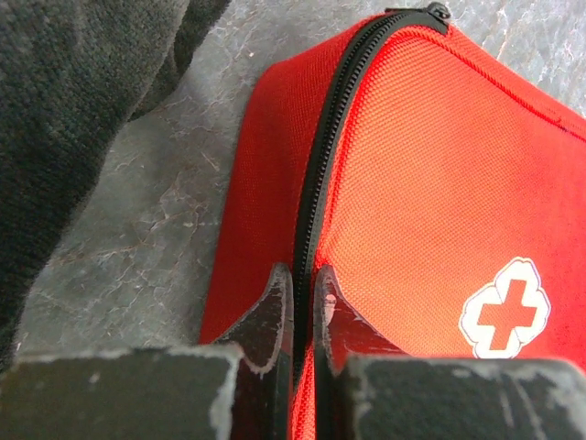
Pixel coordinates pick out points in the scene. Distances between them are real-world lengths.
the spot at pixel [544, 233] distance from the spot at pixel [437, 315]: 9 centimeters
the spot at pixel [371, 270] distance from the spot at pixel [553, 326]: 14 centimeters
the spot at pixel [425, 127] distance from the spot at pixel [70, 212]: 12 centimeters
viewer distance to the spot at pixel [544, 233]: 20 centimeters
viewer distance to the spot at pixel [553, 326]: 22 centimeters
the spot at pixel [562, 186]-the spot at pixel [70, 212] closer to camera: the spot at pixel [70, 212]
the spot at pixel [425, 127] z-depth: 15 centimeters
